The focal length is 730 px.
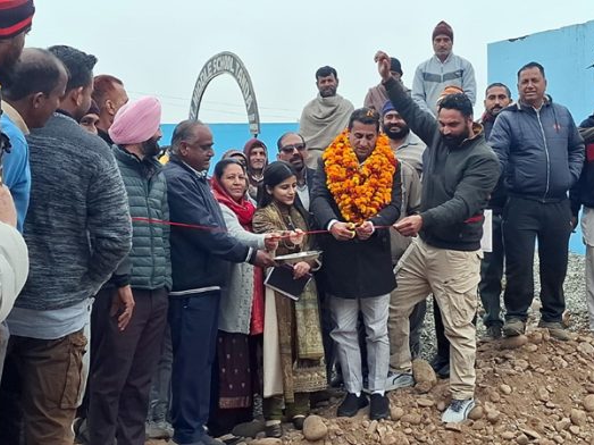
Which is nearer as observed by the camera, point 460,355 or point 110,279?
point 110,279

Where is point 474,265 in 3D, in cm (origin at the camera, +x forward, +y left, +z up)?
(487, -119, -29)

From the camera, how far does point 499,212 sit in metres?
5.83

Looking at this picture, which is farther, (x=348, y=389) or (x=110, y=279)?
(x=348, y=389)

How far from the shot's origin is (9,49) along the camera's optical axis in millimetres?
2533

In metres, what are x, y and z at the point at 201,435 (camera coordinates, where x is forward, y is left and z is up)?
(4.30, 0.56, -1.25)

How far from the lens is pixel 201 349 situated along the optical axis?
4.26m

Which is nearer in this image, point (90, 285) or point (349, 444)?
point (90, 285)

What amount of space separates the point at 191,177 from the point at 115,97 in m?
0.66

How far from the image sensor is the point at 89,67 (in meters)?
3.24

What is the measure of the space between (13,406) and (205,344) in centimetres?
143

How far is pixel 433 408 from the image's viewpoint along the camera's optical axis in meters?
4.86

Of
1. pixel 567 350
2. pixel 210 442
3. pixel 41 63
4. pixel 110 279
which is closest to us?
pixel 41 63

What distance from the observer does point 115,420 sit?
371 centimetres

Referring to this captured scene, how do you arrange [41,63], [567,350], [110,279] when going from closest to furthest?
[41,63]
[110,279]
[567,350]

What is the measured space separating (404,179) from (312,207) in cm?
78

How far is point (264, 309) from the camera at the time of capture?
4.71 m

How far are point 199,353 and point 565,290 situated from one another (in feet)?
16.0

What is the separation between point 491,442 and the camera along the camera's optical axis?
4.57 metres

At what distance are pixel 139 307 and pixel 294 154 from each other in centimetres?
235

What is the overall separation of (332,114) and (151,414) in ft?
12.3

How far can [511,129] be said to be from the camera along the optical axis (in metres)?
5.51

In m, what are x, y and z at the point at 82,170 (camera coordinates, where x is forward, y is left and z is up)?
(3.01, 0.88, 0.21)
